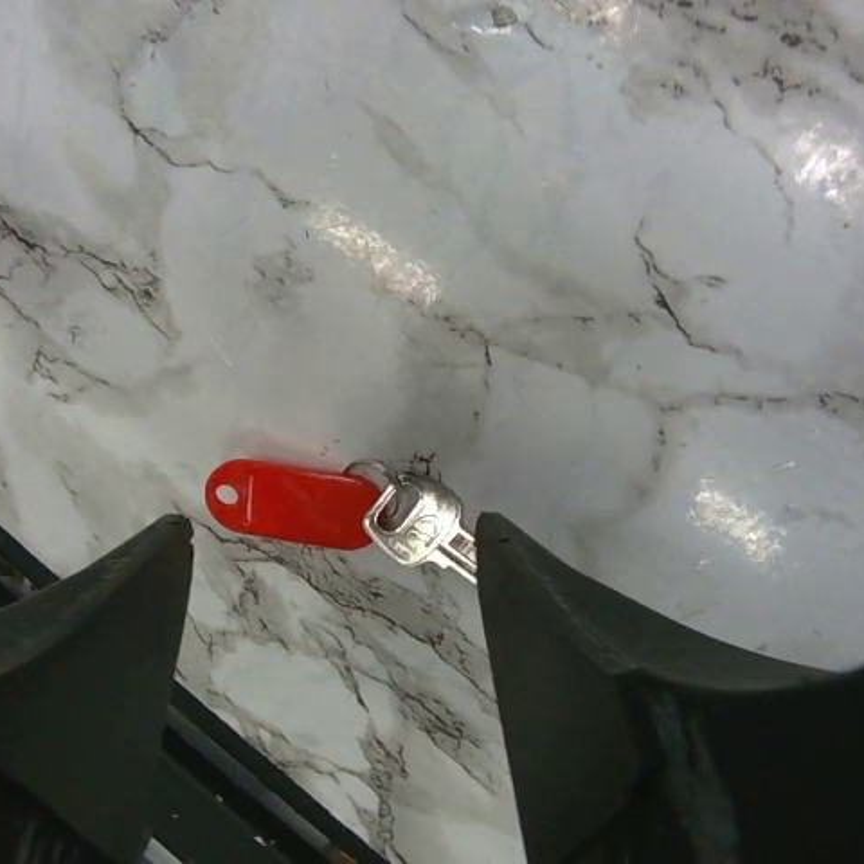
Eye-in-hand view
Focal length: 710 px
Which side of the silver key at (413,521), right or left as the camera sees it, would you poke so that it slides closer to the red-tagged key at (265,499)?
Right.
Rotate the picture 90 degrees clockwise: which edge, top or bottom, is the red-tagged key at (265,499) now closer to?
Top.
